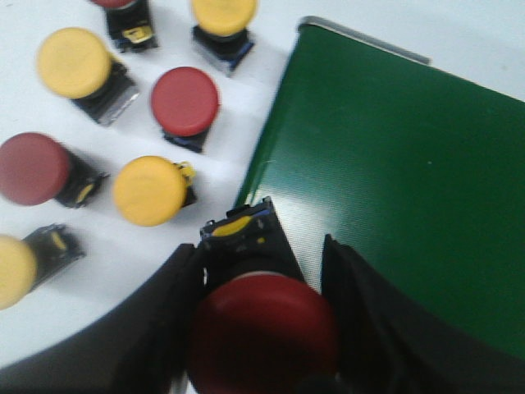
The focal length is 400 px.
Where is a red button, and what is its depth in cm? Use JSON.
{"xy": [184, 94], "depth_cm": 22.2}
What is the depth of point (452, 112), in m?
0.239
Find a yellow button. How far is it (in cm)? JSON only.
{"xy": [74, 61], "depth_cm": 21.7}
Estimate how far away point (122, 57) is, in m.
0.295
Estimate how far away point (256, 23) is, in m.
0.304
